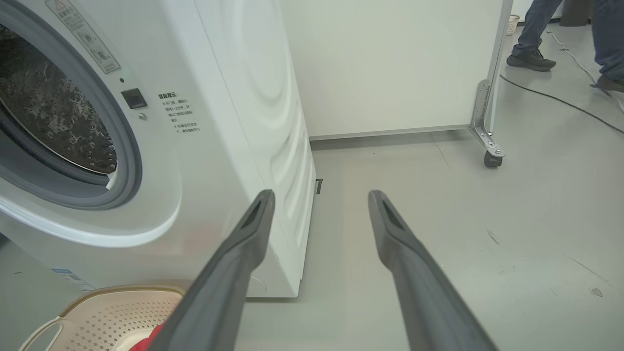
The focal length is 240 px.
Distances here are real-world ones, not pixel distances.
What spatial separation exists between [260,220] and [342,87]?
2.671ft

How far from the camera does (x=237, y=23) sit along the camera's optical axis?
316mm

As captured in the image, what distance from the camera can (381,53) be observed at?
72.2cm

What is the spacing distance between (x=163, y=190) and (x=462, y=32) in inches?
33.38

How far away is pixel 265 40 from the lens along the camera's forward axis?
1.398 ft

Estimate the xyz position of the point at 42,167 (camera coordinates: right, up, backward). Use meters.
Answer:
(-0.476, 0.046, -0.410)

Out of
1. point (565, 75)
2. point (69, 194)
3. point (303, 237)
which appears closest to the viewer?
point (69, 194)

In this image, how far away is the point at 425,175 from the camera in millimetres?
782

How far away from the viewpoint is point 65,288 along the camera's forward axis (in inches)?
25.80

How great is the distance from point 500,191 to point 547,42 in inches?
79.54

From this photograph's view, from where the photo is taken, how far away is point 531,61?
1.510 metres

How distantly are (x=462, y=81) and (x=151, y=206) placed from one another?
90.4 centimetres

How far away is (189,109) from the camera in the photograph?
248 mm

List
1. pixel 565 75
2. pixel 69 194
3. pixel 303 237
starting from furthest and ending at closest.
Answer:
pixel 565 75, pixel 303 237, pixel 69 194

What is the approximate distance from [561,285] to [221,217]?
0.648 m

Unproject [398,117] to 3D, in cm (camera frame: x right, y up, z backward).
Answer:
(31.5, 27.2, -84.5)

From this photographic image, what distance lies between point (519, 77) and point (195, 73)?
5.805 ft

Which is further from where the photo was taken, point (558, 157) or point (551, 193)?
point (558, 157)

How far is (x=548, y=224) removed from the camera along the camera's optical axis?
0.553 metres

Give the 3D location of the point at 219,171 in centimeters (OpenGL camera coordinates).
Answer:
(-11.0, 2.7, -29.4)

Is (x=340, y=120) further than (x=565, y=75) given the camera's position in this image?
No

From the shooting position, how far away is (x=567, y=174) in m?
0.660

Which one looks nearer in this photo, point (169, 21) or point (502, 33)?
point (169, 21)
